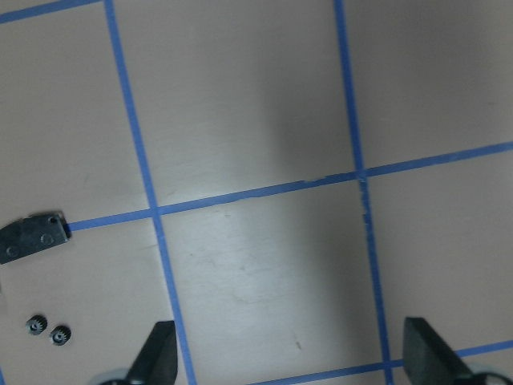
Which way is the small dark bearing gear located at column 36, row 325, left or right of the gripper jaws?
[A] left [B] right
[A]
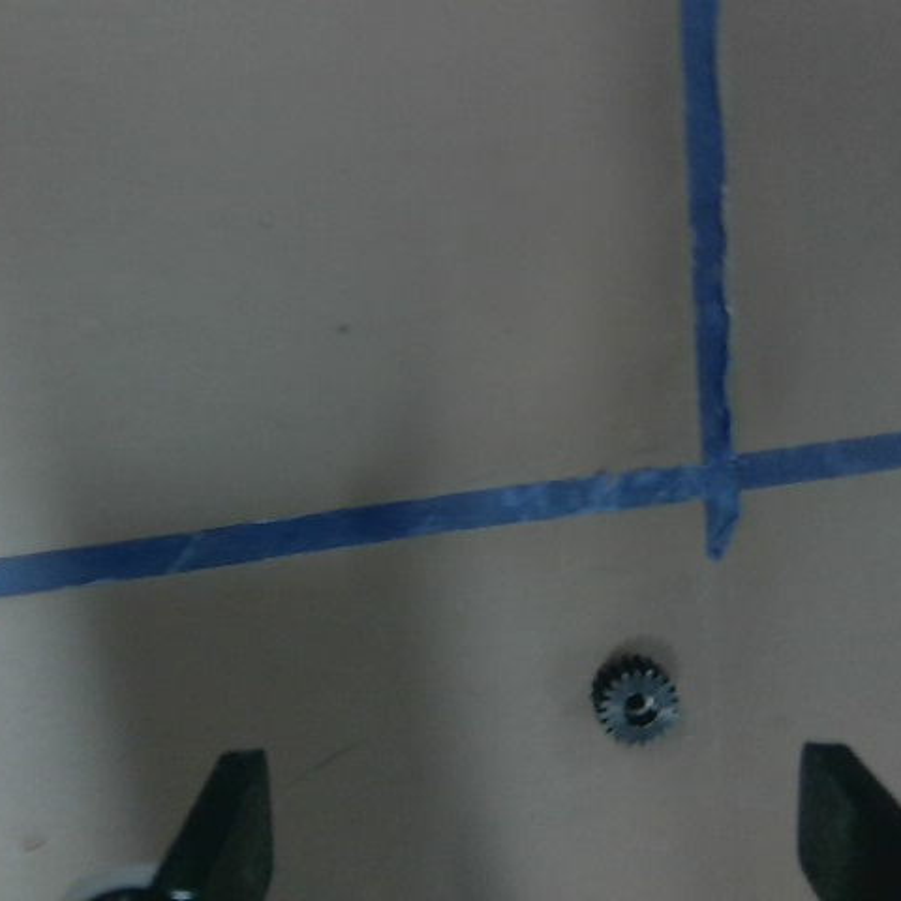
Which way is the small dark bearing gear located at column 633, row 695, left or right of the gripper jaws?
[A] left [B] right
[B]
